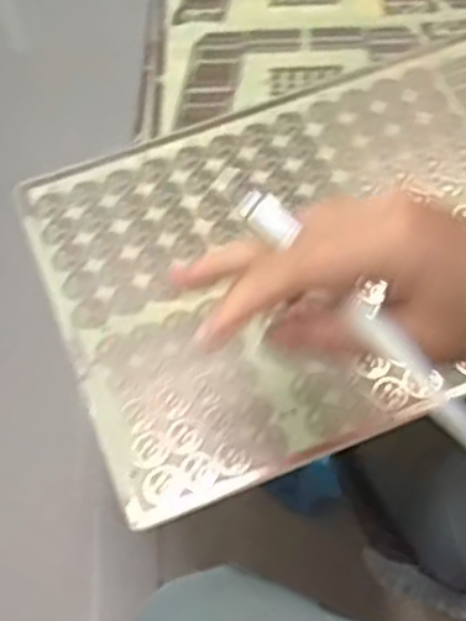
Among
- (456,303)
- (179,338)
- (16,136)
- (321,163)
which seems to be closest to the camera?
(456,303)

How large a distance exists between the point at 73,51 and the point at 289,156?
0.93 m

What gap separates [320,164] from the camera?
0.56 metres

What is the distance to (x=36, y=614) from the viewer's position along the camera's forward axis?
57.26 inches

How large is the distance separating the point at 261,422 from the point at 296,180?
155 mm

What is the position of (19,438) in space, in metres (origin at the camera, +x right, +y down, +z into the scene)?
(-0.331, 0.200, 1.497)

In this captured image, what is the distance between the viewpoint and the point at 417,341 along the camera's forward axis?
0.35 meters

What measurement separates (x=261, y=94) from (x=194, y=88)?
0.144 ft

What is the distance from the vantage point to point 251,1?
2.066 feet

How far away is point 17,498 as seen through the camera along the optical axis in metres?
1.48

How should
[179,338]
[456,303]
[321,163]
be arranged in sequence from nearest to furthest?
[456,303] → [179,338] → [321,163]

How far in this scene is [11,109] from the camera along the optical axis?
141.5cm

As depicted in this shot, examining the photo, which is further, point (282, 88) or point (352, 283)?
point (282, 88)

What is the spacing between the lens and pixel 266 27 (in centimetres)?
62.1

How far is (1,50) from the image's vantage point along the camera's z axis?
136.8cm

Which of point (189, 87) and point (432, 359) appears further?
point (189, 87)

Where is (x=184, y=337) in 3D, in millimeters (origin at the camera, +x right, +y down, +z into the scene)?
(-25, 15, 509)

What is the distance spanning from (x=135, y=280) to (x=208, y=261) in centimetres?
16.6

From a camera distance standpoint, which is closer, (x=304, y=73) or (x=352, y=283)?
(x=352, y=283)

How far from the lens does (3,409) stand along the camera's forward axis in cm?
149.1

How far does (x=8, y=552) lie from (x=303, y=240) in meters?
1.23

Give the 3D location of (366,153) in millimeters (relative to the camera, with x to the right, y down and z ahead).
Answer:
(80, -94, 562)

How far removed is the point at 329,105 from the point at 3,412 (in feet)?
3.41
